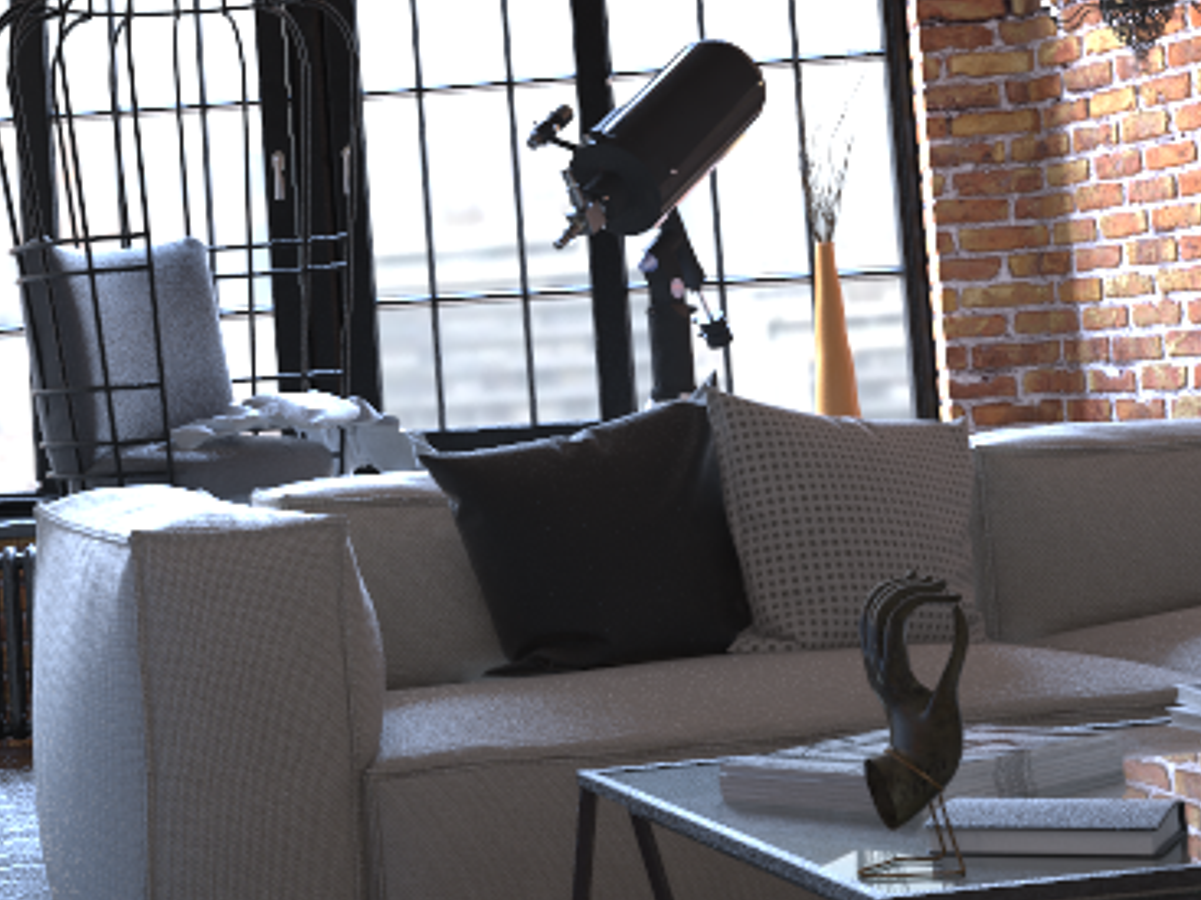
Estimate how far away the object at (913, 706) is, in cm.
221.6
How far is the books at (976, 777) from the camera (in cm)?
263.6
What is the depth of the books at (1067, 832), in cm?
229.0
